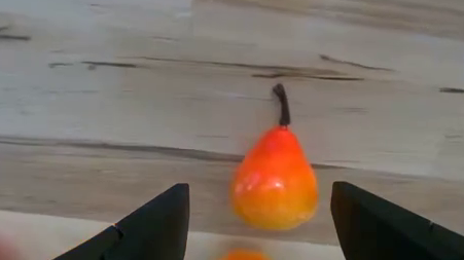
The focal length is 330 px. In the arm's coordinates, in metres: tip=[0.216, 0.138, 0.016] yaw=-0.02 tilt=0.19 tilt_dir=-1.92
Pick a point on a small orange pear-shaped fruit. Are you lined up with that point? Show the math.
Small orange pear-shaped fruit: at (275, 180)
Going straight down, the gripper lands at: (267, 192)
Error right in the picture ≈ 0.002 m
Error up in the picture ≈ 0.003 m
Picture right, in the arm's axes = (cos(yaw), sin(yaw)) = (cos(-0.02), sin(-0.02)) = (1.000, -0.020)
Picture up, in the arm's axes = (-sin(yaw), cos(yaw)) = (0.020, 1.000)
Move = error right × picture right + error up × picture up = 0.002 × (1.000, -0.020) + 0.003 × (0.020, 1.000) = (0.002, 0.003) m
New position = tip + move = (0.216, 0.138) + (0.002, 0.003) = (0.218, 0.141) m
Length of the move = √(0.002² + 0.003²) = 0.004 m
Lined up (within 0.02 m)? 0.004 < 0.02, so yes
